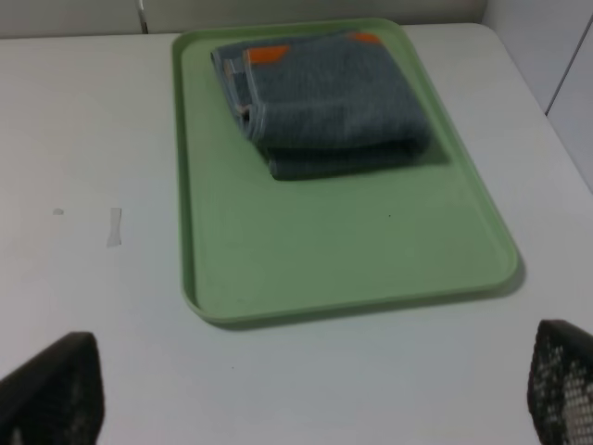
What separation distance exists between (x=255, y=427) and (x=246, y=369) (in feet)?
0.135

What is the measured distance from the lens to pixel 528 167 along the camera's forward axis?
534 millimetres

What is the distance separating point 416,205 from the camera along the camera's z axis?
0.498 m

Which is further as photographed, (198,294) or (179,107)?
(179,107)

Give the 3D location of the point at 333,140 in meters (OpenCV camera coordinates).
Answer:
(0.030, -0.073, 0.497)

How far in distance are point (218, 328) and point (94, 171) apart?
194 mm

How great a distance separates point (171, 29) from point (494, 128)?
363 mm

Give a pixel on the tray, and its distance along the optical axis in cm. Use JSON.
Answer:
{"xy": [306, 269], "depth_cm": 45.1}

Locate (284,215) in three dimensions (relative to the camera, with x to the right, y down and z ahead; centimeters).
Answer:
(-1.2, -0.7, 48.4)

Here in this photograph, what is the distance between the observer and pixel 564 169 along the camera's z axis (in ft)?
1.753

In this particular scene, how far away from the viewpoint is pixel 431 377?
0.400m

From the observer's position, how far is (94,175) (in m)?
0.500

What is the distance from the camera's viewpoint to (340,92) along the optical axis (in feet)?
1.706

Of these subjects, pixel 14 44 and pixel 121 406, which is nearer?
pixel 121 406

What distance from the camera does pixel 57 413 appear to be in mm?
92

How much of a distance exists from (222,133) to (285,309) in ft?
0.658

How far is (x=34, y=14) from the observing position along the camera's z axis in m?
0.595

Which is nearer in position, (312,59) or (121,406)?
(121,406)
